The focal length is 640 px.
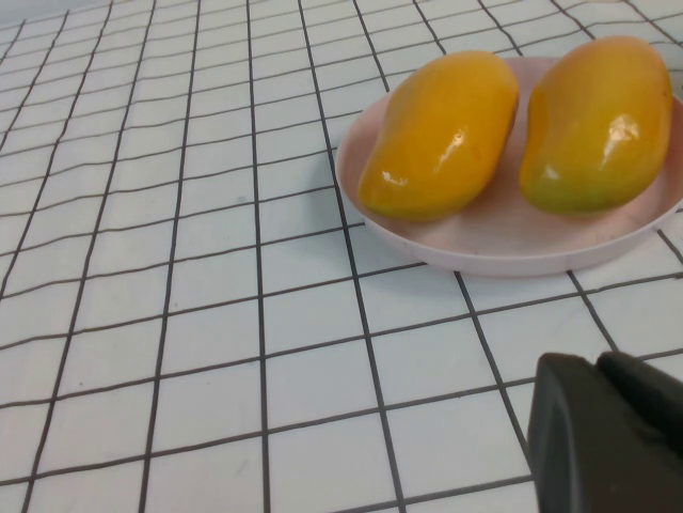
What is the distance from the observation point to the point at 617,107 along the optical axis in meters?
0.280

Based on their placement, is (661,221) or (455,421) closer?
(455,421)

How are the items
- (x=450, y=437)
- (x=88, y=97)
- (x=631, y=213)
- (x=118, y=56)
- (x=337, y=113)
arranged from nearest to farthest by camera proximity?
(x=450, y=437) < (x=631, y=213) < (x=337, y=113) < (x=88, y=97) < (x=118, y=56)

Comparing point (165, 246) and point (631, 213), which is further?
point (165, 246)

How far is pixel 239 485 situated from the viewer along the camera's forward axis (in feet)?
0.802

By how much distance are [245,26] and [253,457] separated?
1.386 ft

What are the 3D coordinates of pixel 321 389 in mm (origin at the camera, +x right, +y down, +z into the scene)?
(-7, 52, 270)

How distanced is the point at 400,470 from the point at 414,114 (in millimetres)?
164

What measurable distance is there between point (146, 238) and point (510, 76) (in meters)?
0.216

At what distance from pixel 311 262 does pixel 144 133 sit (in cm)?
19.9

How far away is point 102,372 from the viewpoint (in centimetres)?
29.9

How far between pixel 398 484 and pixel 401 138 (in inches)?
6.14

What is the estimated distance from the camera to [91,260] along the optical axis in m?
0.362

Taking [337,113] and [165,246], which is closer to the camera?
[165,246]

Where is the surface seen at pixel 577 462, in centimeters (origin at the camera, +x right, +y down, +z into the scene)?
(2.7, 2.2, 7.4)

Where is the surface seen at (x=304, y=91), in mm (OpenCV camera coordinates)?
(-23, -124, 461)

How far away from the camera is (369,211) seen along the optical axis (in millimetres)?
317

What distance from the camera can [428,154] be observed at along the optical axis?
298mm

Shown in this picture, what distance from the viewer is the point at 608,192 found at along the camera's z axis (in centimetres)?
28.3

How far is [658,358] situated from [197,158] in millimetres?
293

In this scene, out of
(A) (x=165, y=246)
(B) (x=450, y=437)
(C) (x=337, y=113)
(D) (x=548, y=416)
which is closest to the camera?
(D) (x=548, y=416)

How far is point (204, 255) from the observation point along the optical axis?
0.347 metres

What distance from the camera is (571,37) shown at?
447 millimetres
